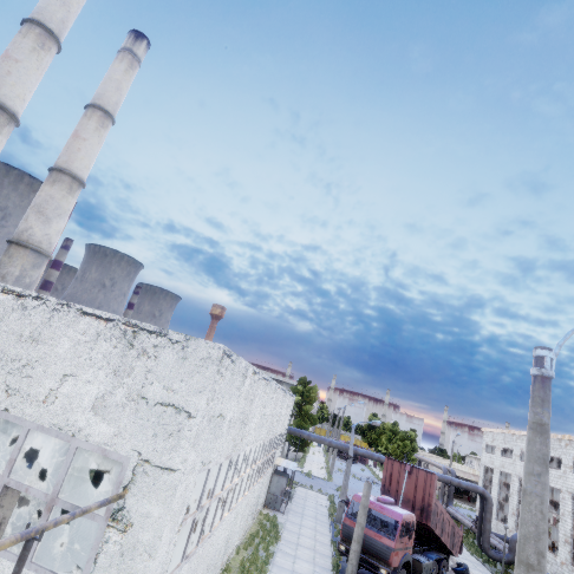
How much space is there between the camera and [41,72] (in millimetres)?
22757

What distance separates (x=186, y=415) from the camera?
27.0ft

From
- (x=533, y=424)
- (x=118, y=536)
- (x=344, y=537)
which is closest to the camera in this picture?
(x=533, y=424)

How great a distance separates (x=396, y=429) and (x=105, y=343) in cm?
8216

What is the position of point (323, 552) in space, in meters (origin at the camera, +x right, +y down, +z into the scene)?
(1.97, 15.12, 22.32)

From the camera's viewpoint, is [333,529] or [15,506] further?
[333,529]

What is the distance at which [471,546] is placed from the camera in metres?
33.2

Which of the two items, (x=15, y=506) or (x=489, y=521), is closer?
(x=15, y=506)

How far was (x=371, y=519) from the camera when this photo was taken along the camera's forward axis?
21329mm

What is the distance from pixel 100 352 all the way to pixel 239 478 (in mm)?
8903

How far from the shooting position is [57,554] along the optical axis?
13292mm

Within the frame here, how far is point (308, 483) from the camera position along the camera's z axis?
136 feet

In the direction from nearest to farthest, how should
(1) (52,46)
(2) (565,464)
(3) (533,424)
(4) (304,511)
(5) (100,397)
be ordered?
(3) (533,424), (5) (100,397), (1) (52,46), (4) (304,511), (2) (565,464)

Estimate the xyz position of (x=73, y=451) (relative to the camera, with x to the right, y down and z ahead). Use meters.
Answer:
(-4.71, 3.61, 8.22)

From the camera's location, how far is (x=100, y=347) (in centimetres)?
887

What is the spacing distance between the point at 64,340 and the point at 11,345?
1.40m

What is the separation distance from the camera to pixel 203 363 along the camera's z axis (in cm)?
856

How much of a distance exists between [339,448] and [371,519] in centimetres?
1145

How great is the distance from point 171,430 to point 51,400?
9.88 feet

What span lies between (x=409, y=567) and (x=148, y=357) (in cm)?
1932

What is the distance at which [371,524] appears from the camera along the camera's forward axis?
2133 cm

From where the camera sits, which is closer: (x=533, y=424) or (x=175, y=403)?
(x=533, y=424)

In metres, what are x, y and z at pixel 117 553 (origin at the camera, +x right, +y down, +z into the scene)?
(-3.38, 5.26, 7.53)
